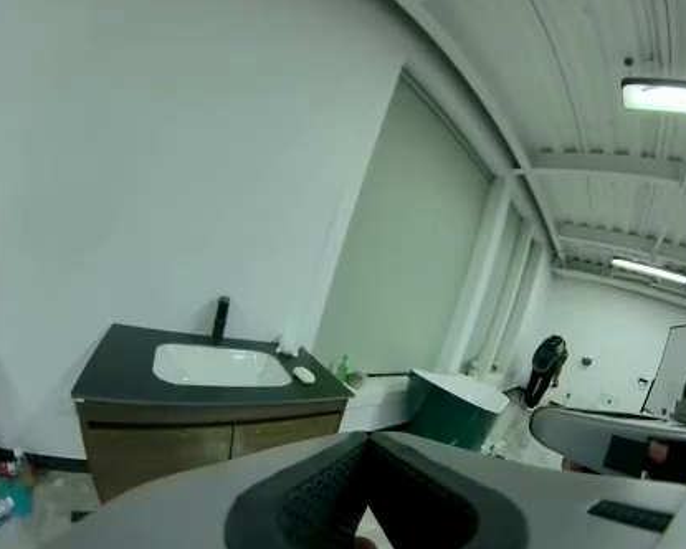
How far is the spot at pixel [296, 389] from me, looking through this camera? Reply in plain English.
Estimated at 0.72 m.
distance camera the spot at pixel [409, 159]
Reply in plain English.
I'd say 1.60 m.
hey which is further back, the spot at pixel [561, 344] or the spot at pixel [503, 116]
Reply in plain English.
The spot at pixel [561, 344], I'd say.
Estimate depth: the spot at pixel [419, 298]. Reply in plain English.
1.93 m or so.
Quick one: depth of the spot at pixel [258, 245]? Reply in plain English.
It's about 0.99 m away.
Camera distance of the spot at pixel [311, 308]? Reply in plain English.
Roughly 1.17 m.
